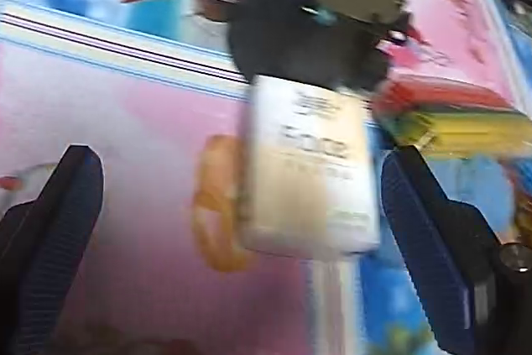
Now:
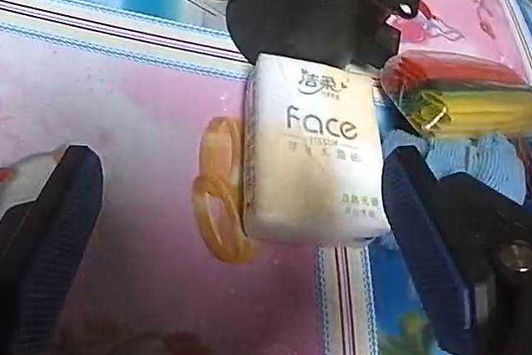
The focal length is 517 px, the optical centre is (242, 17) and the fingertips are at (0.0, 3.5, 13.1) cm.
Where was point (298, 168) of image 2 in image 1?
[293, 184]
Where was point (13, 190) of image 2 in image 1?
[18, 197]
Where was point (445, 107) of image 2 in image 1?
[435, 128]
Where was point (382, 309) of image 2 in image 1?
[370, 320]
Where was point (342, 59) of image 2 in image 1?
[335, 81]
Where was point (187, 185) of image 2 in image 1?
[186, 198]
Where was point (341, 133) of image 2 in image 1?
[333, 152]
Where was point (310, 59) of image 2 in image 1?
[305, 81]
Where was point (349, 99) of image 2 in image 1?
[342, 120]
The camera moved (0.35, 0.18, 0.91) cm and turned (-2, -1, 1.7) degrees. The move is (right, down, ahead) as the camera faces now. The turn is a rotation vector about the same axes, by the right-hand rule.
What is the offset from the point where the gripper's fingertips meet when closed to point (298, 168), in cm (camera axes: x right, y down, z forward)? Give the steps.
Match in image 1: (293, 184)
Lens distortion: small
Corrected for the turn = (293, 184) rotated by (2, 1, -1.7) degrees = (306, 163)
Disparity in x = 306 - 298 = 8 px, too small to triangulate
Depth ≈ 16.3 cm
Right of the camera = (x - centre x) · depth / focal length = (298 - 242) · 16.3 / 517 = 1.8 cm
Down from the camera = (y - centre y) · depth / focal length = (168 - 17) · 16.3 / 517 = 4.8 cm
Offset = (right, down, depth) - fingertips = (1.8, 4.8, 16.3) - (0.0, 3.5, 13.1) = (1.8, 1.3, 3.2) cm
Between the fingers? no
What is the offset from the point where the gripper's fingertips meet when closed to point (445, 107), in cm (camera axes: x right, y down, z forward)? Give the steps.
Match in image 1: (435, 128)
Lens distortion: too large to triangulate
Depth ≈ 18.0 cm
Right of the camera ≈ 7.6 cm
Down from the camera ≈ 3.3 cm
Offset = (right, down, depth) - fingertips = (7.6, 3.3, 18.0) - (0.0, 3.5, 13.1) = (7.6, -0.2, 4.9) cm
Between the fingers? no
